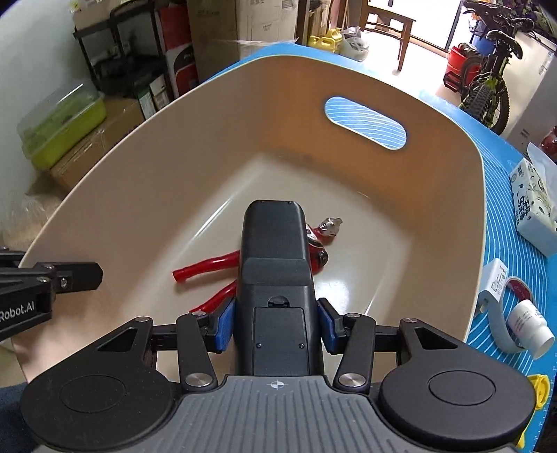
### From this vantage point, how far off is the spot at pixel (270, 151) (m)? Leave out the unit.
0.274

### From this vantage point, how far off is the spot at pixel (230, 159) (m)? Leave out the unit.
0.239

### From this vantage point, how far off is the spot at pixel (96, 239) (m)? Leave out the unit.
0.140

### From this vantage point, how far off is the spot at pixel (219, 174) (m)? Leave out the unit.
0.237

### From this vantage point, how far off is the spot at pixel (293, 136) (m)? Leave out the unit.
0.260

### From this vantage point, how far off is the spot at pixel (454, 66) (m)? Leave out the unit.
1.289

